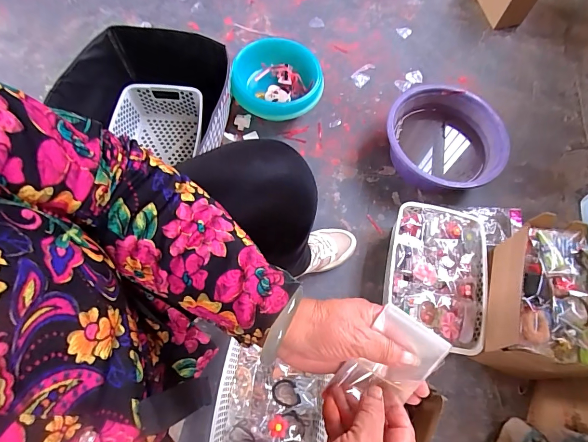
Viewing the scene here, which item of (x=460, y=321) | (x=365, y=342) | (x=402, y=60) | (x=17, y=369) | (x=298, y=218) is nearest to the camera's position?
(x=17, y=369)

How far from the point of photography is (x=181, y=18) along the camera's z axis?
1.173 m

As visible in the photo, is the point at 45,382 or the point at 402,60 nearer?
the point at 45,382

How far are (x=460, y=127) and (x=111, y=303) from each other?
0.942m

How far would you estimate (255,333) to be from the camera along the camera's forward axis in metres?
0.304

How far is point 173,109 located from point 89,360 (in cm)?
83.6

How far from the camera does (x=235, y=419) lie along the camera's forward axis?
2.209ft

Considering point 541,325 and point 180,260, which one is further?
point 541,325

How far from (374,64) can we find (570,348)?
0.881m

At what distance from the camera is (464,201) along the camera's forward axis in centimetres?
89.2

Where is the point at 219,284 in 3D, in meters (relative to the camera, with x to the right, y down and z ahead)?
(-0.063, 0.054, 0.301)

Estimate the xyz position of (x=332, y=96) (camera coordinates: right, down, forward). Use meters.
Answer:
(0.112, -0.365, 1.044)

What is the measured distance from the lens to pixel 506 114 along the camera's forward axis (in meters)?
1.031

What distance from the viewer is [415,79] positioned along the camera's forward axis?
1.059 metres

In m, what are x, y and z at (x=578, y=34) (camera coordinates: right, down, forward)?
(0.936, -0.611, 1.174)

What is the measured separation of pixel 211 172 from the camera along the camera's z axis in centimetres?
37.9

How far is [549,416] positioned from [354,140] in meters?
0.729

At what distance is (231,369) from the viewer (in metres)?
0.696

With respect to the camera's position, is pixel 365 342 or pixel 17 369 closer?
pixel 17 369

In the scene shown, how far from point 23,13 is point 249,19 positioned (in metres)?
0.700

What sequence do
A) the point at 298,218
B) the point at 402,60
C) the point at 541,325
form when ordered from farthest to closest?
the point at 402,60 > the point at 541,325 > the point at 298,218

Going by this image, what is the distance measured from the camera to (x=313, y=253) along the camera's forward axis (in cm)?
75.4

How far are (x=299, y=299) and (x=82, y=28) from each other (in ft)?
3.945
